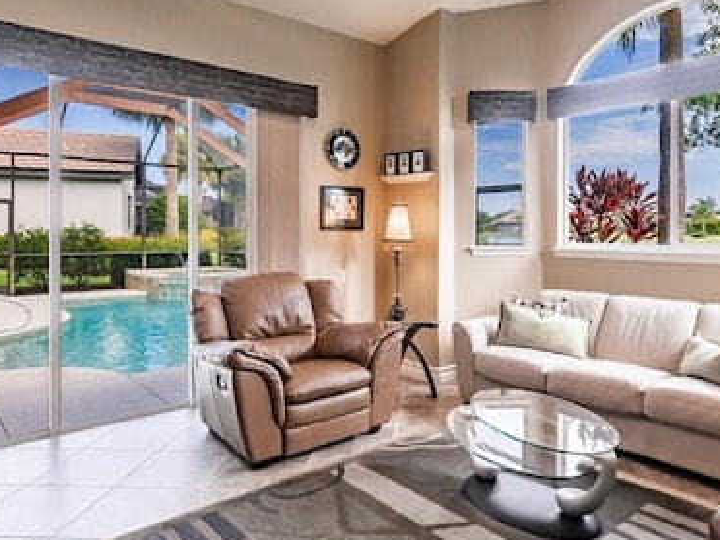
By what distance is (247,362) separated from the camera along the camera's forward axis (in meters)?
3.10

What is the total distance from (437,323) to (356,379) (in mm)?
1276

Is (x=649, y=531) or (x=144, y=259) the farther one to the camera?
(x=144, y=259)

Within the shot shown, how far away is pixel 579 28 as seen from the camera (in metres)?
4.24

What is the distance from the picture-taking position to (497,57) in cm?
459

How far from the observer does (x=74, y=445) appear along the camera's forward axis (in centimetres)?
359

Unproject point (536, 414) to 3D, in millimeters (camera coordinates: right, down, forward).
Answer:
(905, 729, 2799)

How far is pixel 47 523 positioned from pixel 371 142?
12.1 ft

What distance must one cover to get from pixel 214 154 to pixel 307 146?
79 centimetres

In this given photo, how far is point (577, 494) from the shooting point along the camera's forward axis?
251 centimetres

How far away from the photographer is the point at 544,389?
11.2ft

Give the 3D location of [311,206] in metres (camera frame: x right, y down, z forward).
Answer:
(-0.40, -0.55, 4.78)

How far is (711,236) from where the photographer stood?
372 cm

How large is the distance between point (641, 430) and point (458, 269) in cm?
207

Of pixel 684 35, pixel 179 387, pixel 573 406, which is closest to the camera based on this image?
pixel 573 406

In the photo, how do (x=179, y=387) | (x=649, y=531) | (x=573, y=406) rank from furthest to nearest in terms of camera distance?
(x=179, y=387) > (x=573, y=406) > (x=649, y=531)

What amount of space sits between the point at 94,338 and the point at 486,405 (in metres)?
2.82

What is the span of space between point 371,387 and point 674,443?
1757 millimetres

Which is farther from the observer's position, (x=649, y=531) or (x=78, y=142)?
(x=78, y=142)

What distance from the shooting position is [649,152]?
403cm

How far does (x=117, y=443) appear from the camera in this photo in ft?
11.8

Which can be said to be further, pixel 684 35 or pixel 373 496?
pixel 684 35

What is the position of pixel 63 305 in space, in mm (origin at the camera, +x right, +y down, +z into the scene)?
(-1906, 220, 3816)
